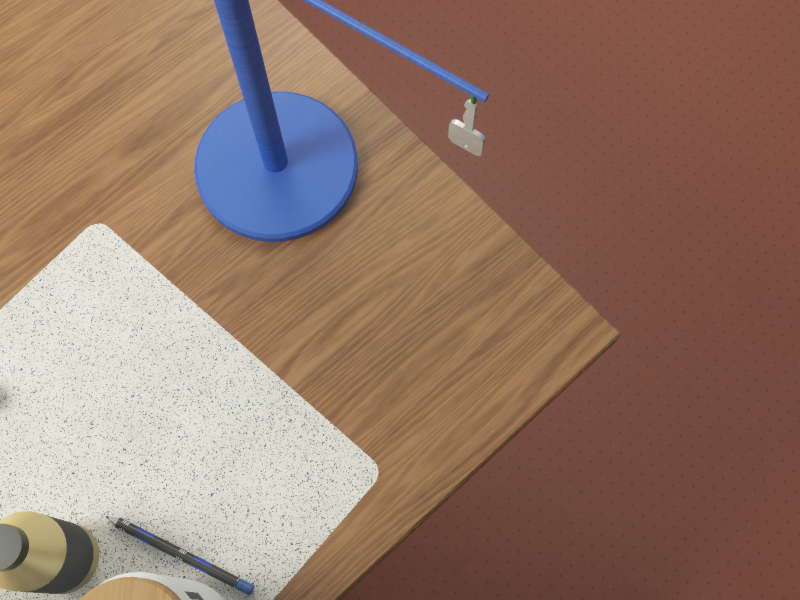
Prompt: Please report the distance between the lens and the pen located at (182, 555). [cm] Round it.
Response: 73

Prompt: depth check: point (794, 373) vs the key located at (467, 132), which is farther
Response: point (794, 373)

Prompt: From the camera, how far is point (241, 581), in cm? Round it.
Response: 72

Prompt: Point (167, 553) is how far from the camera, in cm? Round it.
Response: 73

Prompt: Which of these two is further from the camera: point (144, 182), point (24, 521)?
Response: point (144, 182)

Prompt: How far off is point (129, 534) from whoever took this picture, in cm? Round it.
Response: 73

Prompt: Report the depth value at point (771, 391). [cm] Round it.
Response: 149

